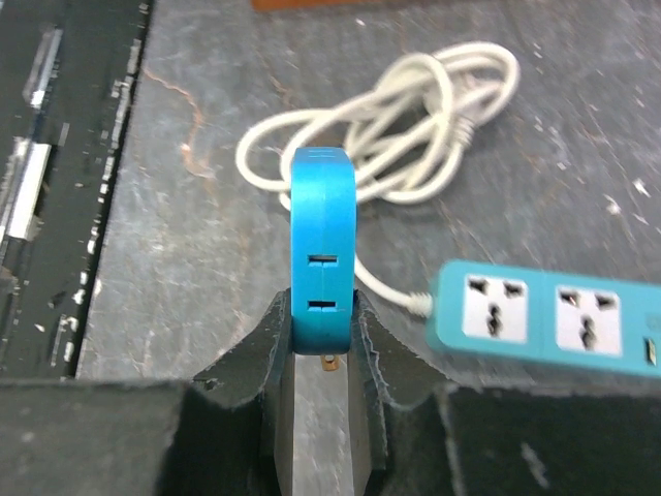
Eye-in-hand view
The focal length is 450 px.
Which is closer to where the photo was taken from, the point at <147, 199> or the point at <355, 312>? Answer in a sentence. The point at <355, 312> is in front.
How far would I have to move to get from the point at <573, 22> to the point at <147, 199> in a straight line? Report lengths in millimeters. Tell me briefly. Just about 335 mm.
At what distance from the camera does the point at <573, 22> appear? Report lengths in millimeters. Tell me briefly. About 331 mm.
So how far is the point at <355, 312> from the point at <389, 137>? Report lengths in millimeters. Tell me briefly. Estimated: 209 mm.
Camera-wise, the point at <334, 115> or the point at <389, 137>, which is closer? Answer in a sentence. The point at <334, 115> is in front.
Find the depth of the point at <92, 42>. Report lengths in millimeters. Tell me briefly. About 334 mm.
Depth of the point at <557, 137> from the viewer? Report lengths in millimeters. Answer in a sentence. The point at <557, 137> sits about 303 mm away.
